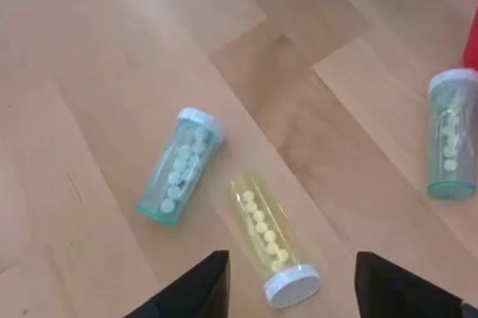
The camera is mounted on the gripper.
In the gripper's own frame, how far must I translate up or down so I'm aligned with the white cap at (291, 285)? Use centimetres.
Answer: Down: 4.3 cm.
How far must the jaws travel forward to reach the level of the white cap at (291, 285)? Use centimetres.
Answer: About 6.2 cm.
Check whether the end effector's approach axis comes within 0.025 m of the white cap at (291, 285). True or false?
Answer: False.
